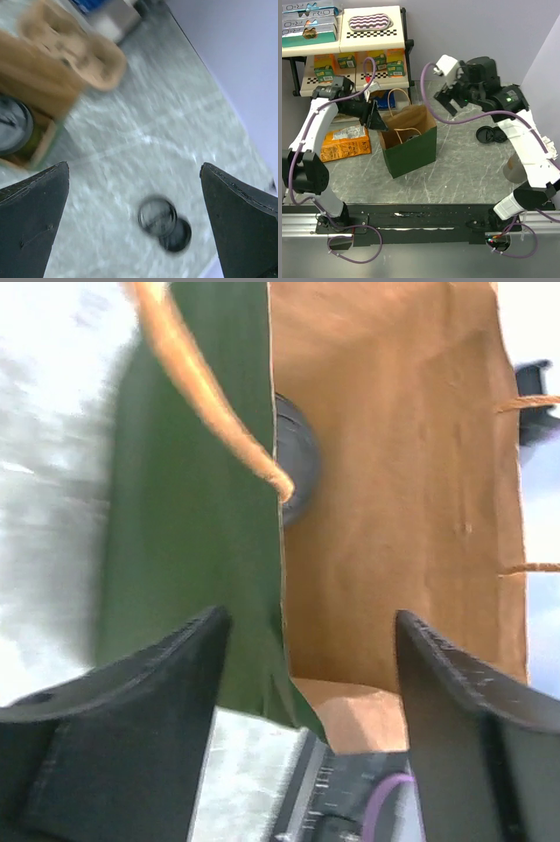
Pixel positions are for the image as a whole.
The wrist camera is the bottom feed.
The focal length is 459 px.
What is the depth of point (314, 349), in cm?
27.0
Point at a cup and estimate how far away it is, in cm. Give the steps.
Pixel: (295, 457)
Edge pixels: (293, 404), (303, 511)
Size in the image = √((303 - 293)² + (511 - 404)²) = 107 px
Physical size ≈ 6.8 cm
Depth = focal length × physical size / size in the image = 459 × 6.8 / 107 = 29.2 cm
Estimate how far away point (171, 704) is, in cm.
9.6
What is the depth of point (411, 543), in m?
0.25
